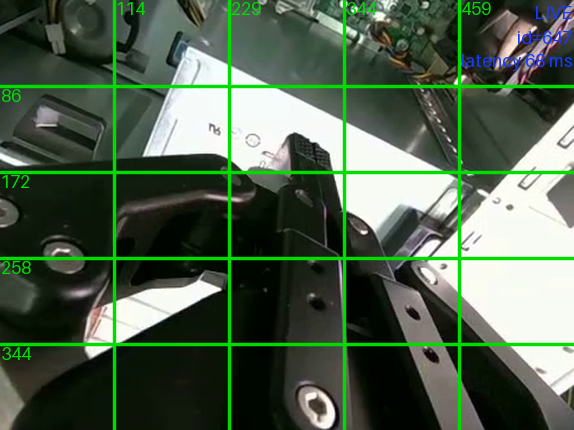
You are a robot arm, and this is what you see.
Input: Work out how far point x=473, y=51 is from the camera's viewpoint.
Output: 24.3cm.
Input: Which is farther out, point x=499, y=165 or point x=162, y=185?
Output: Point x=499, y=165.
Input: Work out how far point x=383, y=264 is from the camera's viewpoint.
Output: 11.4cm.
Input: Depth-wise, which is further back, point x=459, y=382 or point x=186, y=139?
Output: Point x=186, y=139.
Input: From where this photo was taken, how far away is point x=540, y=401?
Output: 8.9cm.
